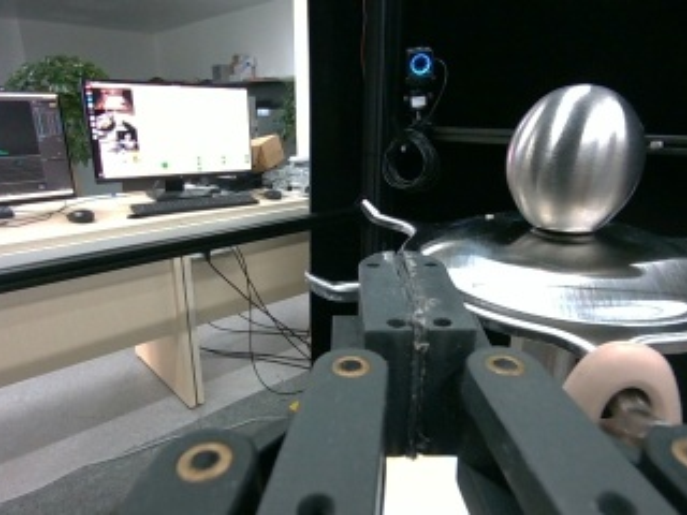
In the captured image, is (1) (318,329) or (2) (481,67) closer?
(2) (481,67)

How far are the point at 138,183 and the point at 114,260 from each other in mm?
953

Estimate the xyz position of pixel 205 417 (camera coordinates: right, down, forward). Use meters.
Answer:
(-0.513, 0.595, 1.747)

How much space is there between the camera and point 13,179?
1.615 metres

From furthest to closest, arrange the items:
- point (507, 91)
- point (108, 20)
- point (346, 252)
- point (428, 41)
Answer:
point (108, 20) → point (346, 252) → point (428, 41) → point (507, 91)

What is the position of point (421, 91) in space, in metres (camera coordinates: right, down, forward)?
(0.222, -0.469, 1.305)

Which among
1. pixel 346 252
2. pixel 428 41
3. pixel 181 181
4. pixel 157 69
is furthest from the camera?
pixel 157 69

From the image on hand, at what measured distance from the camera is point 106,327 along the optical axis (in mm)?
1529

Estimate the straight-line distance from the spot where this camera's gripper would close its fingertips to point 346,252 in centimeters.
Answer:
144.7

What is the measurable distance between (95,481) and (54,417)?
455 millimetres

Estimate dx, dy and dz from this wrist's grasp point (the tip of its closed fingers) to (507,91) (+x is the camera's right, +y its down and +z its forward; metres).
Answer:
(0.414, -0.440, 1.078)

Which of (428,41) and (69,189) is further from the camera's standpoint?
(69,189)

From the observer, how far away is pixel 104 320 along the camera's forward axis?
59.72 inches

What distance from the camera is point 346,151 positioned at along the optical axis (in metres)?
1.435

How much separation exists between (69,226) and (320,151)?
797 mm

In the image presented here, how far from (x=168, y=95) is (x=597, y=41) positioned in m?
1.456

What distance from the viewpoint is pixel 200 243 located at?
1126 mm

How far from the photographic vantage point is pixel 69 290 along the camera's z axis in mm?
1427

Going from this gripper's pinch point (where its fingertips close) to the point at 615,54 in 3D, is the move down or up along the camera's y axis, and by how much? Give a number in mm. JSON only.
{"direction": "up", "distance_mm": 457}

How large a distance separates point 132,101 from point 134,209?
414mm

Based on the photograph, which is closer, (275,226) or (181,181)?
(275,226)

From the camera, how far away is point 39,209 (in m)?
1.702

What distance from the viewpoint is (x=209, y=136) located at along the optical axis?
1.918 metres

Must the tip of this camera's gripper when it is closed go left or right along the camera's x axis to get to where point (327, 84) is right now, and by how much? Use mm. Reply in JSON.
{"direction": "left", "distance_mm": 59}

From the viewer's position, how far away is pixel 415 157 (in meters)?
1.350

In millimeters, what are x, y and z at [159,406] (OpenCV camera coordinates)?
(-713, 582, 1835)

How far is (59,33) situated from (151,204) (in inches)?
157.64
